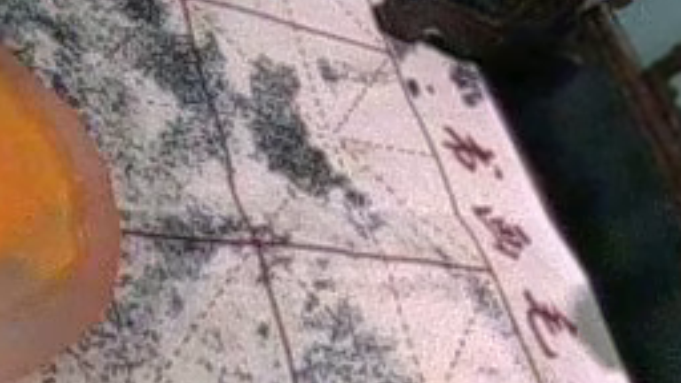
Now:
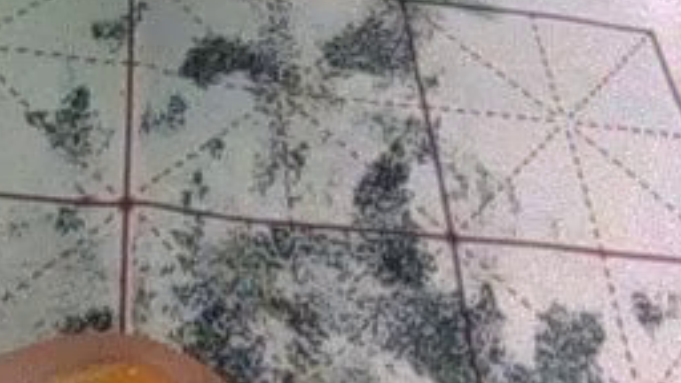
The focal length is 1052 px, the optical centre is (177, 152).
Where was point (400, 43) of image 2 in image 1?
out of view
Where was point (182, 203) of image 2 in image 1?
out of view
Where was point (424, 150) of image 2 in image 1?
out of view
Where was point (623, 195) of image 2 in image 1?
out of view
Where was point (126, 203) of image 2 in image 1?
out of view
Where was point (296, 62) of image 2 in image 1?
out of view
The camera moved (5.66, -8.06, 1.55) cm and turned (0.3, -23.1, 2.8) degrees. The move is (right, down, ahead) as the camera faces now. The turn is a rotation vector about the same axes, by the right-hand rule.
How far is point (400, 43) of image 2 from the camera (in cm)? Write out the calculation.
In image 1: out of view, so can't triangulate
Depth by eye: about 35.8 cm
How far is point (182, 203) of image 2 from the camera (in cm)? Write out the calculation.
In image 1: out of view, so can't triangulate
Depth by eye: about 30.1 cm
